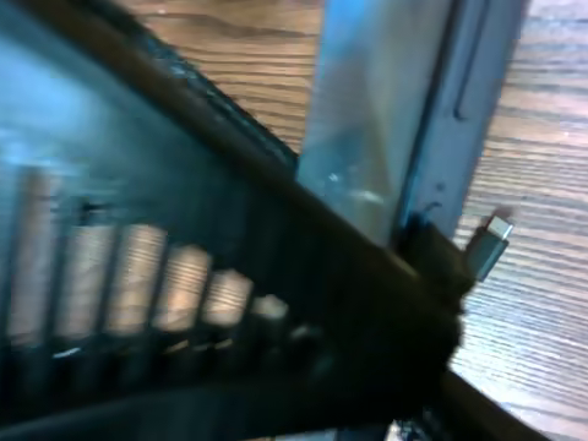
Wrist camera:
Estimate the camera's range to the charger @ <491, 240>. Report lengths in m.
0.162 m
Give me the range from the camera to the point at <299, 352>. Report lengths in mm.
49 mm
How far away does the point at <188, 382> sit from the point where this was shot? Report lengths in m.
0.045 m
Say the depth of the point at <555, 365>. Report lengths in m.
0.174 m
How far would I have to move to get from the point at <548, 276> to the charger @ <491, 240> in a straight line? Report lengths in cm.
2.8 cm
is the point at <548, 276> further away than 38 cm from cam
no
